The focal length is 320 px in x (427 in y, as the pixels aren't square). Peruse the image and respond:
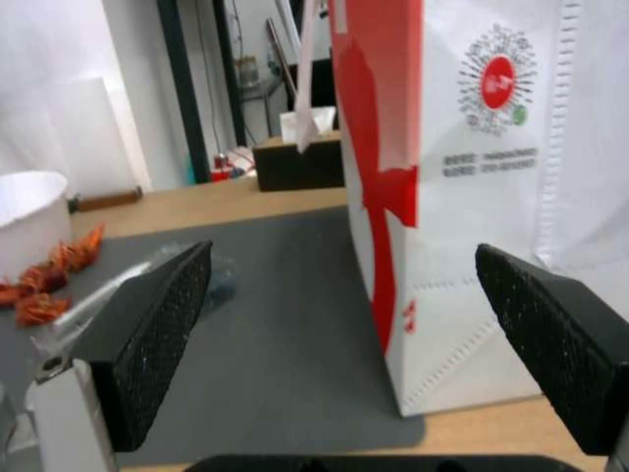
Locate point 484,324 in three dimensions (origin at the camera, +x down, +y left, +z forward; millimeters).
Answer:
(45, -122, 227)

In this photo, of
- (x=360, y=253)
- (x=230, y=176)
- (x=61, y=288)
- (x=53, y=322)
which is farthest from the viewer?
(x=230, y=176)

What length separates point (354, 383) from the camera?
29.4 centimetres

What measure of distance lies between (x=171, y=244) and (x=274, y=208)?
7.83 inches

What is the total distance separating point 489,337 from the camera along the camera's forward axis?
0.230 m

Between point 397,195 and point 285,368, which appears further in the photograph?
point 285,368

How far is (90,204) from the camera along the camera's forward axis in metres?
0.816

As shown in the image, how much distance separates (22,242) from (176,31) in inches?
21.71

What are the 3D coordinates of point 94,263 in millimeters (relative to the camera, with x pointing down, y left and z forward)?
(32, 395, 571)

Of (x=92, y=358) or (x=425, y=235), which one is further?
(x=425, y=235)

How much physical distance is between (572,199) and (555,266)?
0.116ft

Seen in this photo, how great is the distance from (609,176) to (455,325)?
11.5cm

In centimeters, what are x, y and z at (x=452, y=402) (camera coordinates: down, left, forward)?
(9.7, -11.0, 25.1)

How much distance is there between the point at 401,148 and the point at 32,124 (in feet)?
3.259

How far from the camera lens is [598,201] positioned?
19.8 cm

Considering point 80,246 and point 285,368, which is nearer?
point 285,368

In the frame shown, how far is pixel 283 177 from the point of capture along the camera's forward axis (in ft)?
2.330

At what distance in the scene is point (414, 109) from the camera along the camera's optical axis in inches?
7.09

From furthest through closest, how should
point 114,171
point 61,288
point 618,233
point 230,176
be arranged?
1. point 230,176
2. point 114,171
3. point 61,288
4. point 618,233

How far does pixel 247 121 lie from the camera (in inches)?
69.91

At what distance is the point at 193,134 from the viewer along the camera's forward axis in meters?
0.943

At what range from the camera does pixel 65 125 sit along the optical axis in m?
0.781

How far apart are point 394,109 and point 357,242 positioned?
0.177m
